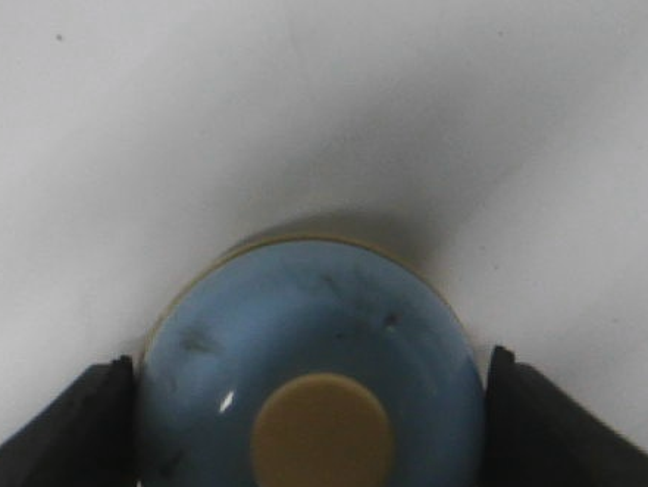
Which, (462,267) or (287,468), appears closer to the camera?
(287,468)

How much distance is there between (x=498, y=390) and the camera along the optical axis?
0.11m

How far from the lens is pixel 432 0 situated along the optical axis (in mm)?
141

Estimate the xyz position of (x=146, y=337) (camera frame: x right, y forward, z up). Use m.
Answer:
(-0.033, 0.134, -0.018)

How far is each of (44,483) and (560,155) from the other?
10.7 cm

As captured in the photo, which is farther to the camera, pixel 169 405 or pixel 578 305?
pixel 578 305

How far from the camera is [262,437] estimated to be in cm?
9.6

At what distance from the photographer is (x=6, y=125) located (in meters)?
0.14

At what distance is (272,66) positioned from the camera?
0.453 feet

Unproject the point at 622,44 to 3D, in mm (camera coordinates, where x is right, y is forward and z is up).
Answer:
(58, 143, 39)

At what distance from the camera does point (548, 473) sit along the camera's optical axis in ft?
0.30

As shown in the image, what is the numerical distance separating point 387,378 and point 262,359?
0.058 feet

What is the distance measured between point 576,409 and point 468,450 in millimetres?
17

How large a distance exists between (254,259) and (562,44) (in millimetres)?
77

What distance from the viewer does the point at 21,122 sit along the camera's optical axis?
0.442 ft

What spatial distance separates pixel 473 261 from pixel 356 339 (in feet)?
0.15

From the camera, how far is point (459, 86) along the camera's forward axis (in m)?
0.14

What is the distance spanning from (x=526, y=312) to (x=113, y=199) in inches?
3.18

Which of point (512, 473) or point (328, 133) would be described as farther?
point (328, 133)

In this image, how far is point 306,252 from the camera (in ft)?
0.36

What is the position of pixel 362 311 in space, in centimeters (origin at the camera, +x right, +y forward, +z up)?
(0.5, 10.3, -1.0)
